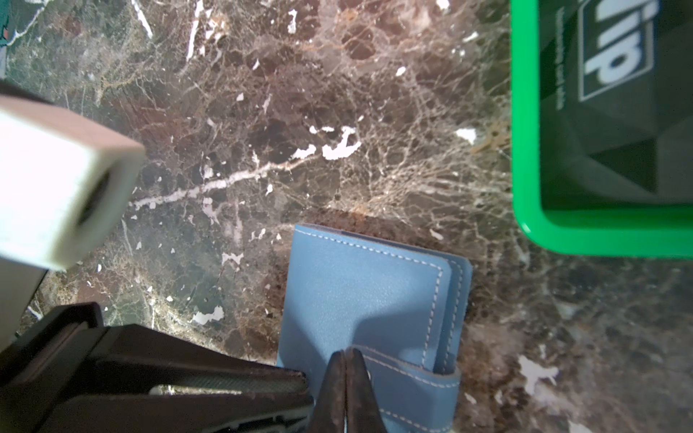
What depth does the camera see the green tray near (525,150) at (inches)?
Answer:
Around 2.3 in
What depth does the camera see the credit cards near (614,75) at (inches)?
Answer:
Around 2.4 in
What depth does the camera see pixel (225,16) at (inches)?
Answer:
Around 6.2 in
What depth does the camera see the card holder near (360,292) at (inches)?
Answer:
Around 4.0 in
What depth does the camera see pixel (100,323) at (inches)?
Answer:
Around 4.3 in
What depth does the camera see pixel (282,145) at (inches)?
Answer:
Around 5.4 in
